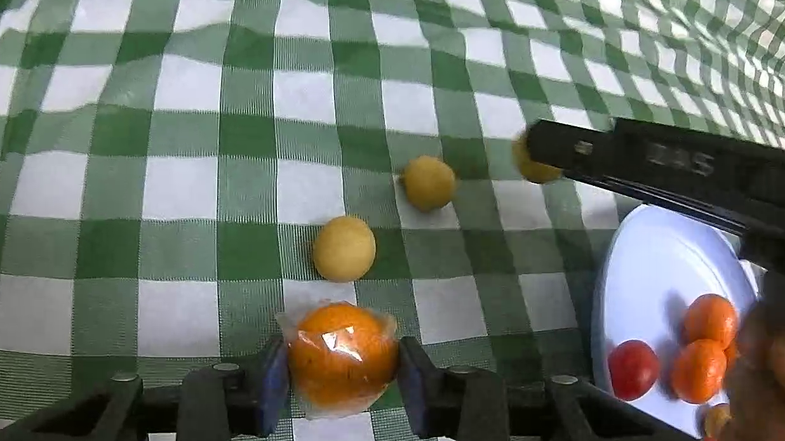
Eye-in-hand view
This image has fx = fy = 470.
Compare the round orange fruit at pixel (x=343, y=352) with the yellow fruit at pixel (x=346, y=246): which one is closer to the camera?
Answer:
round orange fruit
I'm curious how wide the yellow fruit at pixel (x=346, y=246) is. (Unit: centimeters) Just the number.
Answer:
2.6
How far is the round orange fruit at pixel (x=343, y=352) away from the yellow fruit at pixel (x=346, y=246)? (Unit: centimeters) Just the number.
Answer:
7.0
